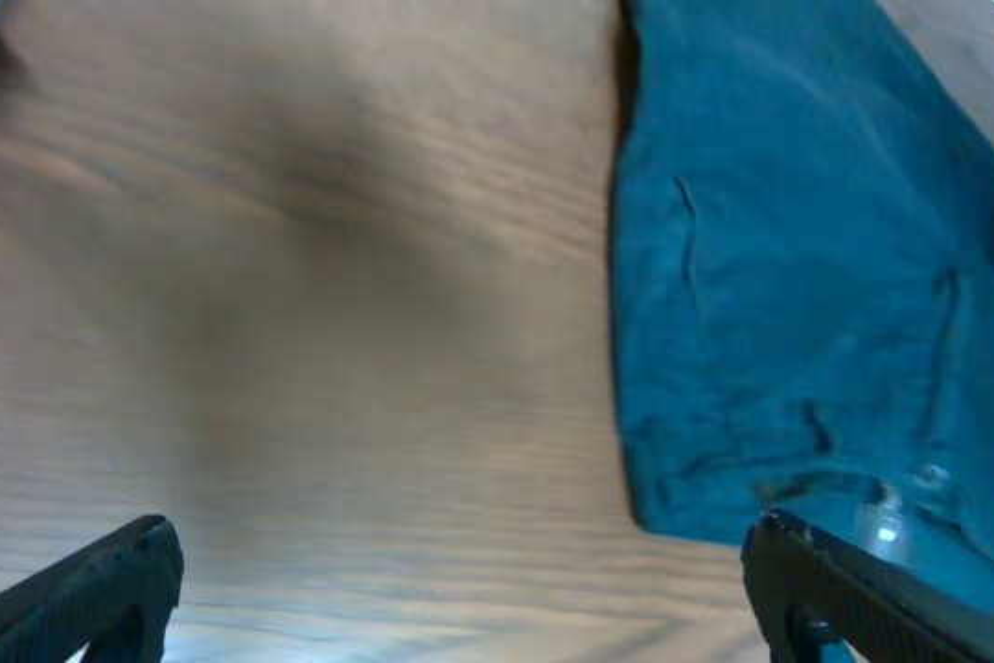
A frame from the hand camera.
Query: Is the navy fabric at pixel [831, 269] positioned to the left or right of the gripper in this frame? Return JSON.
Result: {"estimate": "right"}
Query: how far ahead along the gripper direction is the navy fabric at pixel [831, 269]
Report lengths in mm. Return JSON.
Result: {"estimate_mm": 307}
